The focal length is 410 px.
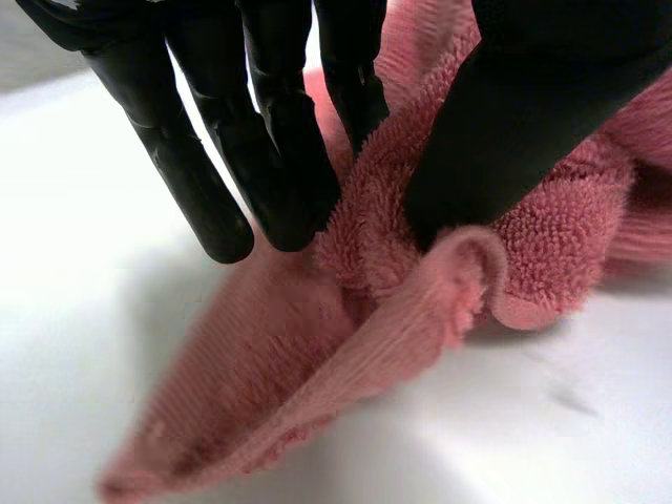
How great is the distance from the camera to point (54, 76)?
0.55 m

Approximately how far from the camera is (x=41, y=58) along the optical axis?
0.53 meters

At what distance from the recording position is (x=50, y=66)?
21.35 inches

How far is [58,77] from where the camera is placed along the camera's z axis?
1.754ft
